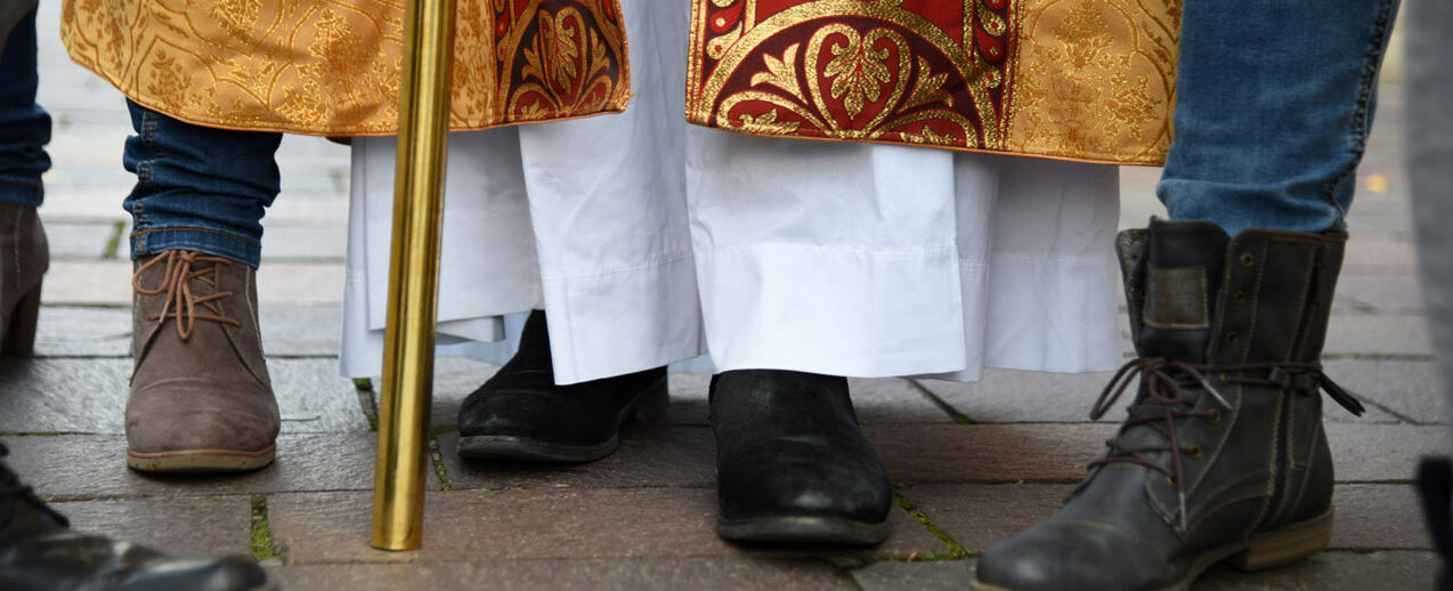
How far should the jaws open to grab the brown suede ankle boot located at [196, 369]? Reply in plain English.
Around 0.09 metres across.

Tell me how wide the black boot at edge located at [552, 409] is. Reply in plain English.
Just about 0.10 metres.

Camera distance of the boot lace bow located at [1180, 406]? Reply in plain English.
Maybe 1.17 metres.

